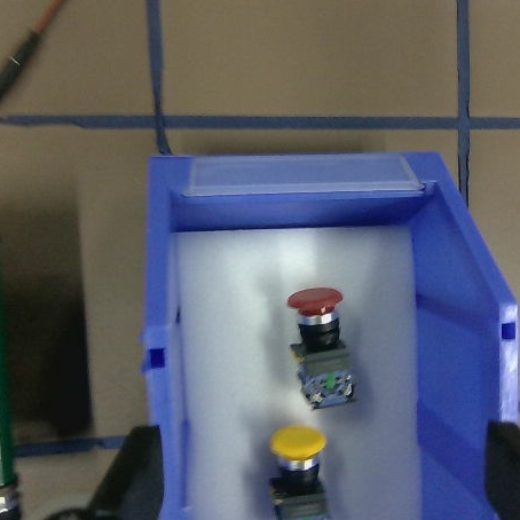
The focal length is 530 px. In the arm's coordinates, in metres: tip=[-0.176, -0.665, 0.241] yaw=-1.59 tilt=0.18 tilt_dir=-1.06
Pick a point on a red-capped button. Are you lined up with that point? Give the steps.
Red-capped button: at (316, 301)
Spot straight below the gripper: (251, 322)
Gap right in the image ~ 0.041 m
Gap up in the image ~ 0.016 m
Image right, in the arm's axes = (cos(yaw), sin(yaw)) = (cos(-1.59), sin(-1.59)) = (-0.019, -1.000)
Image up, in the arm's axes = (-sin(yaw), cos(yaw)) = (1.000, -0.019)
Move = gap right * image right + gap up * image up = 0.041 * (-0.019, -1.000) + 0.016 * (1.000, -0.019) = (0.015, -0.041) m
Goal = tip + move = (-0.176, -0.665) + (0.015, -0.041) = (-0.161, -0.706) m
Length of the move = sqrt(0.015**2 + (-0.041)**2) = 0.044 m
Lined up (within 0.02 m)? 0.044 >= 0.02, so no
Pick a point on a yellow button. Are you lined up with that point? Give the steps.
Yellow button: at (298, 442)
Spot straight below the gripper: (251, 322)
Gap right in the image ~ 0.029 m
Gap up in the image ~ -0.082 m
Image right, in the arm's axes = (cos(yaw), sin(yaw)) = (cos(-1.59), sin(-1.59)) = (-0.019, -1.000)
Image up, in the arm's axes = (-sin(yaw), cos(yaw)) = (1.000, -0.019)
Move = gap right * image right + gap up * image up = 0.029 * (-0.019, -1.000) + (-0.082) * (1.000, -0.019) = (-0.083, -0.027) m
Goal = tip + move = (-0.176, -0.665) + (-0.083, -0.027) = (-0.259, -0.692) m
Length of the move = sqrt((-0.083)**2 + (-0.027)**2) = 0.087 m
Lined up (within 0.02 m)? 0.087 >= 0.02, so no
